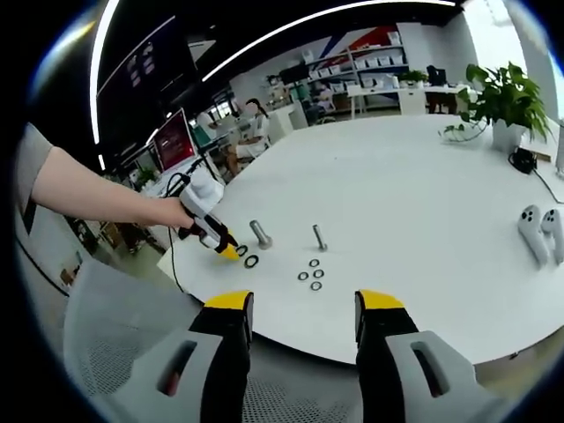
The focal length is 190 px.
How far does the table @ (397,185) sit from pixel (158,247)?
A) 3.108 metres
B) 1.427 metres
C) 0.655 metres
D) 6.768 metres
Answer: A
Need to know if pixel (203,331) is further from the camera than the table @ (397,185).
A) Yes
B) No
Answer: B
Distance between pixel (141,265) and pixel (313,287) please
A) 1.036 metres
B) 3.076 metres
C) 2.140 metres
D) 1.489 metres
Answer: B
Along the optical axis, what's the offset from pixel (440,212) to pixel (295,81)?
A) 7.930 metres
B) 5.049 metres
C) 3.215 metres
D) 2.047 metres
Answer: C
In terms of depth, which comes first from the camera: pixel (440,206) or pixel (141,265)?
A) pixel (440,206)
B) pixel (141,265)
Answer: A
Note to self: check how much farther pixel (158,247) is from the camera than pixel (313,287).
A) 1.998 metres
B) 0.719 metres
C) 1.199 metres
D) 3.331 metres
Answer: A
